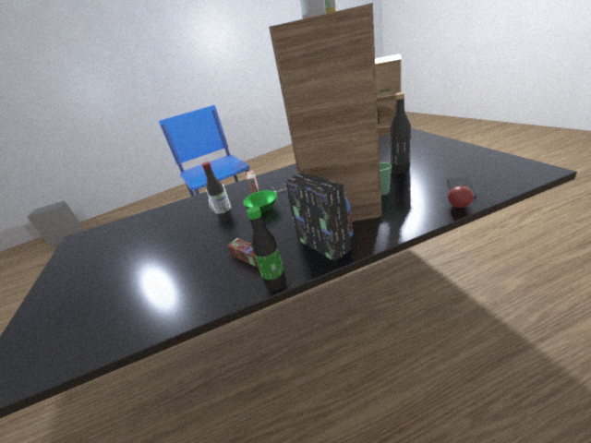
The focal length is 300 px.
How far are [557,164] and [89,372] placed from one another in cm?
296.1

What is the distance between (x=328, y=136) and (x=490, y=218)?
1.506 metres

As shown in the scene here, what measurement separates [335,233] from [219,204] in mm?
507

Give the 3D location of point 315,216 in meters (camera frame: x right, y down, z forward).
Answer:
(0.053, -0.014, 0.794)

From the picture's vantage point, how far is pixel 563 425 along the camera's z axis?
91.0cm

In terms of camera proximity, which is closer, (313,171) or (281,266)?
(281,266)

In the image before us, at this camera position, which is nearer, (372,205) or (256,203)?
(372,205)

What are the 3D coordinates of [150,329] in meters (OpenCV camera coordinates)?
(-0.365, 0.270, 0.741)

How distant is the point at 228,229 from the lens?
1086 mm

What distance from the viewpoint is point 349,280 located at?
5.263 ft

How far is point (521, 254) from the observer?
1.528 meters

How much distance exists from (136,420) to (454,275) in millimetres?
1563

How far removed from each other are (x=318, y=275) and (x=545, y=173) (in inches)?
34.33

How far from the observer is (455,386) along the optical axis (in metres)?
1.062

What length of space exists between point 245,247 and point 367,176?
1.410ft

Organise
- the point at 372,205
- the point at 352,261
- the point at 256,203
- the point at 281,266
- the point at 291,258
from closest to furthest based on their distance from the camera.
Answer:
1. the point at 281,266
2. the point at 352,261
3. the point at 291,258
4. the point at 372,205
5. the point at 256,203

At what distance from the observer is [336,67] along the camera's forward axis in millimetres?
738

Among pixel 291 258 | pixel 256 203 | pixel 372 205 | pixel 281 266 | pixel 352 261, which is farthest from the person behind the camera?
pixel 256 203

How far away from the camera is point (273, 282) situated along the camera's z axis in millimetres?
758

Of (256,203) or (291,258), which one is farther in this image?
(256,203)

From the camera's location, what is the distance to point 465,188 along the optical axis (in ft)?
2.940

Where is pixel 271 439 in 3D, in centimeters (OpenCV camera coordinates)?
(-8.2, 76.1, 102.9)

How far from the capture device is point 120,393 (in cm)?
128.9
